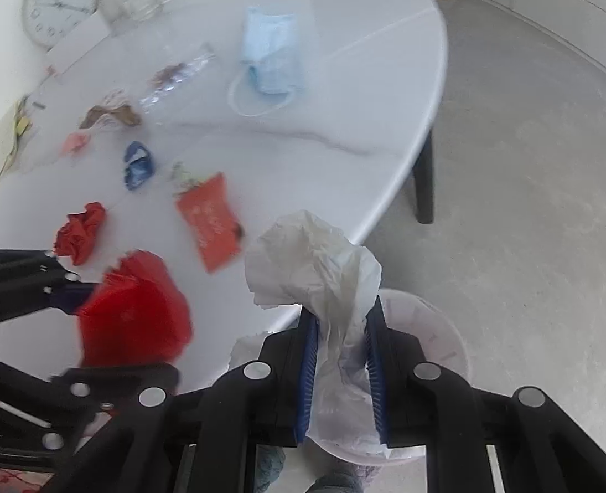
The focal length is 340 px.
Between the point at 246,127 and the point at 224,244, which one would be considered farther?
the point at 246,127

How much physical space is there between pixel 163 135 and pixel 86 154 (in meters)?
0.17

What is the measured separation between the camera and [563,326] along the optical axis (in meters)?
0.79

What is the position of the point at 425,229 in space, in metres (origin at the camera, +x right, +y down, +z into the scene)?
(0.389, -0.051, 1.035)

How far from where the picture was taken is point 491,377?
31.89 inches

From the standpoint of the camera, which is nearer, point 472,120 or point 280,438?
point 280,438

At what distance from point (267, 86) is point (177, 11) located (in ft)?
1.54

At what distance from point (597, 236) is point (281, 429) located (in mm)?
1265

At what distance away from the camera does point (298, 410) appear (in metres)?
0.07

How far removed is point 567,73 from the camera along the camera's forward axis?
1.11 meters

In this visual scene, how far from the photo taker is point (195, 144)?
1.223 feet

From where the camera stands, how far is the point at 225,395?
2.82 inches

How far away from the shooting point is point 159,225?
338 millimetres

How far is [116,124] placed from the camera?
453mm

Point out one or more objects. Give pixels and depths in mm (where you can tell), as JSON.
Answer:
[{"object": "blue wrapper", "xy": [139, 164], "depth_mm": 366}, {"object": "snack bag", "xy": [111, 114], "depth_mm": 407}, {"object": "crumpled white tissue", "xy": [319, 267], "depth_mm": 107}, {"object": "clock", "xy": [58, 4]}, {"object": "white waste bin", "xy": [429, 333], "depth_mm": 511}, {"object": "clear bottle", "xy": [180, 76]}]

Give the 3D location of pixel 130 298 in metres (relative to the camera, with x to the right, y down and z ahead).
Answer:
(-0.077, 0.024, 0.138)

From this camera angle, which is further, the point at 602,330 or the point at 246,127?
the point at 602,330

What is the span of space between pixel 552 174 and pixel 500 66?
63.6cm
